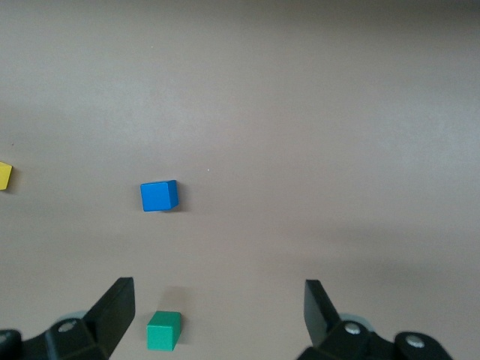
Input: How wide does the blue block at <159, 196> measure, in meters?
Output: 0.064
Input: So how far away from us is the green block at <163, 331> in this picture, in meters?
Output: 0.526
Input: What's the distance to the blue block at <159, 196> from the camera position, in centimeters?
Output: 50.1
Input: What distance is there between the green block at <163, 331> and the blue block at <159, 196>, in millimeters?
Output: 250
